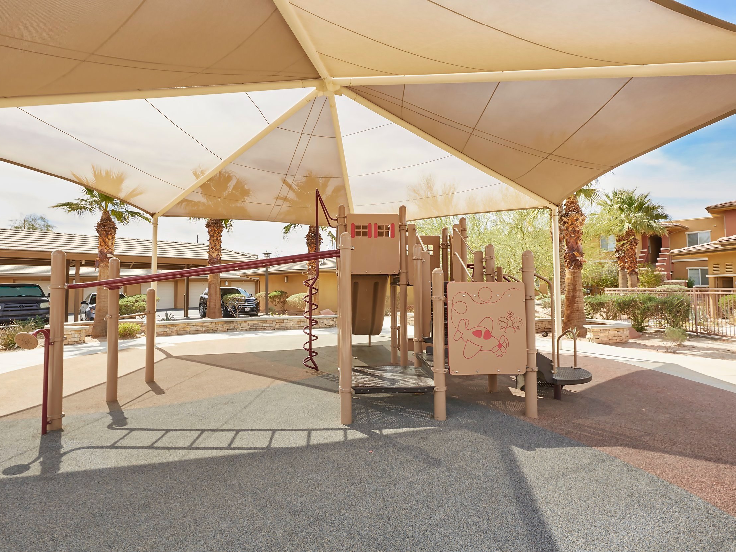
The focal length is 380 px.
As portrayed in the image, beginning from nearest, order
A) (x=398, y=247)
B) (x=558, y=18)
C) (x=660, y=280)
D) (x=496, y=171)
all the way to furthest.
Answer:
1. (x=558, y=18)
2. (x=398, y=247)
3. (x=496, y=171)
4. (x=660, y=280)

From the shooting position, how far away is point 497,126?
7.30 m

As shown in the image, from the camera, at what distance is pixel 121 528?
268cm

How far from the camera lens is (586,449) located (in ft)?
13.7

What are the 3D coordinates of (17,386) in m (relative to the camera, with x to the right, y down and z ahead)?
(-6.27, 1.98, 6.56)

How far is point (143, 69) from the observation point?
5.12 meters

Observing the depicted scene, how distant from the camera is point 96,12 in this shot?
382 centimetres

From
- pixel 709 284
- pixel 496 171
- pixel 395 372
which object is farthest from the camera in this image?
pixel 709 284

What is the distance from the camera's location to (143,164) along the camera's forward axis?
865 cm

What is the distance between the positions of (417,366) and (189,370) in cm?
496

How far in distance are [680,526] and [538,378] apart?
10.9 ft

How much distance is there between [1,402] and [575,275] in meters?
14.9

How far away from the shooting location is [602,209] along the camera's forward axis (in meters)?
27.2

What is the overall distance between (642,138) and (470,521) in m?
6.87

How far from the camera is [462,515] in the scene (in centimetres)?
289

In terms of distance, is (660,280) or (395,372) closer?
(395,372)

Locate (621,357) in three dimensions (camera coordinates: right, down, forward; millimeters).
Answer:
(6196, 2003, 9447)

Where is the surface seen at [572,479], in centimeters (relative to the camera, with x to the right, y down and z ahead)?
(184, 184, 348)

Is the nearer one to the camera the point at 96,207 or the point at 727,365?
the point at 727,365

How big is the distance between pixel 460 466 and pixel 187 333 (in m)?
12.8

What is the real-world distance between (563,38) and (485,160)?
15.3ft

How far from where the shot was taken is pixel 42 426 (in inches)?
176

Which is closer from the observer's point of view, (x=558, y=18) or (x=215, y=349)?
(x=558, y=18)
